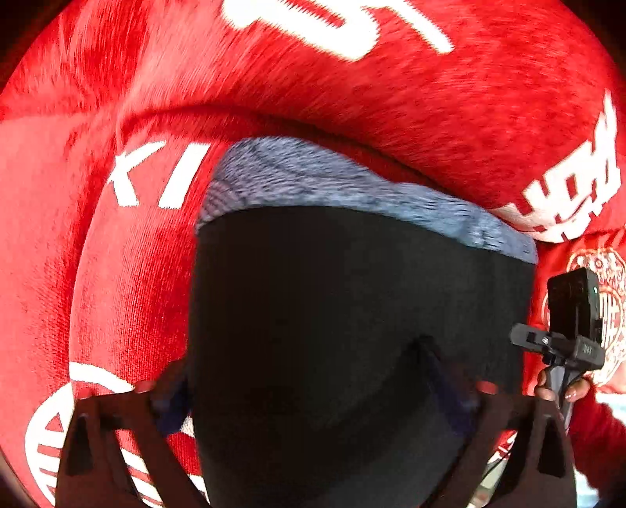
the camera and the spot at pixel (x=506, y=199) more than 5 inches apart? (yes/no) yes
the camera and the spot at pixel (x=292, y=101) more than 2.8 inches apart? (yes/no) yes
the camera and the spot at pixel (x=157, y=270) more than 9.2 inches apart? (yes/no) no
